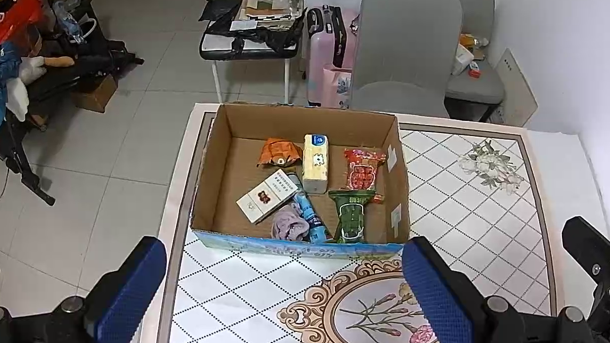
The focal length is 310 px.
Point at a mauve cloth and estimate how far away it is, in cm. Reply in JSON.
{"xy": [289, 224], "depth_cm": 47.3}
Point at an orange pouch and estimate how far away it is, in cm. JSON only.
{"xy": [278, 152], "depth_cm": 59.7}
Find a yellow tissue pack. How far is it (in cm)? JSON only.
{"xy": [316, 163], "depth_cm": 56.4}
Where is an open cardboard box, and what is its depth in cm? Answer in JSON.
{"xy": [225, 156], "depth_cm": 63.2}
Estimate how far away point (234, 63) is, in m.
1.876
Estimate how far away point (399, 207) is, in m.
0.500
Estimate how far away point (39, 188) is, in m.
1.341
